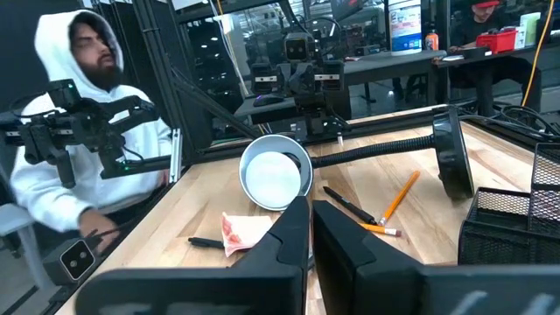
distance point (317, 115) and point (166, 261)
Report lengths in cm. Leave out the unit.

49.1

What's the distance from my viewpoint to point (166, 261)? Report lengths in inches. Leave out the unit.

15.6

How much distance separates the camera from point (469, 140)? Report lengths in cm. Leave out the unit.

58.1

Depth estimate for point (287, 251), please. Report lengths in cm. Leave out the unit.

6.4

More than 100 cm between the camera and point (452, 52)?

yes

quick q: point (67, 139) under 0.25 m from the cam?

no

